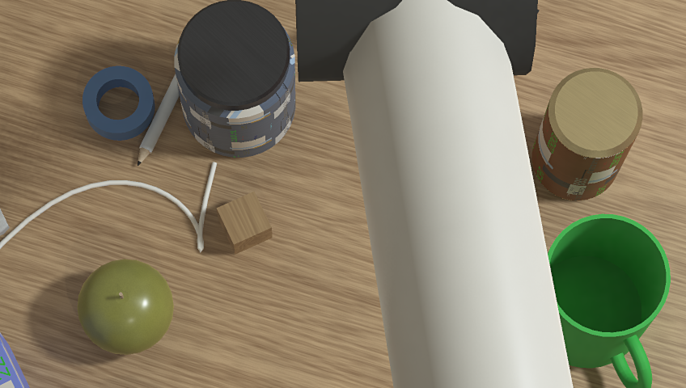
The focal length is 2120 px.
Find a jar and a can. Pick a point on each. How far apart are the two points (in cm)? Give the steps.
Jar: pixel (236, 78), depth ≈ 147.6 cm
Can: pixel (586, 133), depth ≈ 147.1 cm
Offset across the image ≈ 24.6 cm
Depth offset = 147.6 − 147.1 = 0.5 cm
Total distance = √(offset across the image² + depth offset²) = √(24.6² + 0.5²) = 24.6 cm
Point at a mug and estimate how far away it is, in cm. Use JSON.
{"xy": [608, 292], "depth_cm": 156.3}
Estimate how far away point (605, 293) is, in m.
1.563
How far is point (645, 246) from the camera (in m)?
1.482
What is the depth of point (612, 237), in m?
1.508
